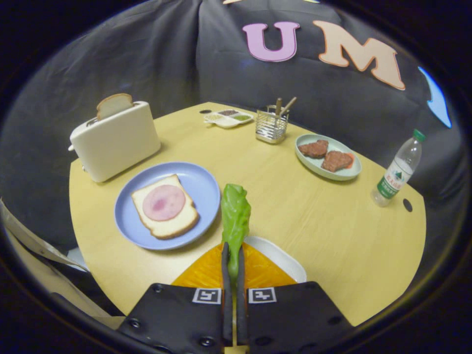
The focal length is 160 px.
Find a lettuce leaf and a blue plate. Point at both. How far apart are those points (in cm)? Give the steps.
Lettuce leaf: at (237, 212), depth ≈ 15.0 cm
Blue plate: at (197, 180), depth ≈ 31.8 cm
Gap in the image plane ≈ 8.7 cm
Depth gap = 31.8 − 15.0 = 16.8 cm
Total distance = √(gap in the image plane² + depth gap²) = √(8.7² + 16.8²) = 18.9 cm
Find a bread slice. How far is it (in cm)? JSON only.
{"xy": [169, 229], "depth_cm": 22.3}
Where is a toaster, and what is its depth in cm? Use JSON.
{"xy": [114, 141], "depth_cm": 28.2}
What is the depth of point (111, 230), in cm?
23.2
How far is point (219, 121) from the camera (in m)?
0.533
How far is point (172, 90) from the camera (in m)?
0.707
